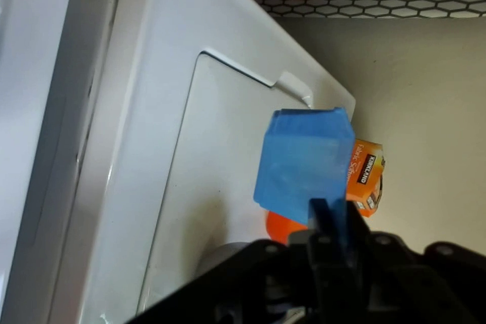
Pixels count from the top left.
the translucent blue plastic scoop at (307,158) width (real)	4 centimeters.
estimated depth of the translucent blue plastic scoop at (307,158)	18 centimeters.
